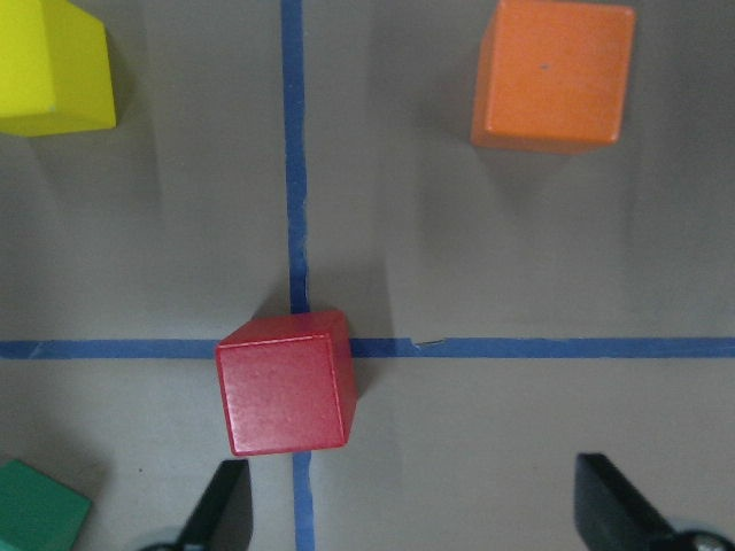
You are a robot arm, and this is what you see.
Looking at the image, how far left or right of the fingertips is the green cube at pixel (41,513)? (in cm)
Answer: Just about 17.3 cm left.
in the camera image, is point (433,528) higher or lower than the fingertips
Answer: In the camera image, point (433,528) appears lower than the fingertips.
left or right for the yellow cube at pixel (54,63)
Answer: It's left for the yellow cube at pixel (54,63).
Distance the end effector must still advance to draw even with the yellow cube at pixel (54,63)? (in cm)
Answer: I'd say 6.0 cm.
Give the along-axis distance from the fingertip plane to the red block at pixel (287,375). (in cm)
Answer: Looks like 5.8 cm.
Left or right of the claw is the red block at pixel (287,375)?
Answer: It's left for the red block at pixel (287,375).
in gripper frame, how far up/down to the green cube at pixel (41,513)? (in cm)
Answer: It's 6.7 cm down in the gripper's frame.
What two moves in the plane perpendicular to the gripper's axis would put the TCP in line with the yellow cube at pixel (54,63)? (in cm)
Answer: Shift 13.6 cm left and 13.7 cm up.
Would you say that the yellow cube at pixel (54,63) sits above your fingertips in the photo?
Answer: Yes.
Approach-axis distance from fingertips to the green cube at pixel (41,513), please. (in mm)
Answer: I'd say 94 mm.
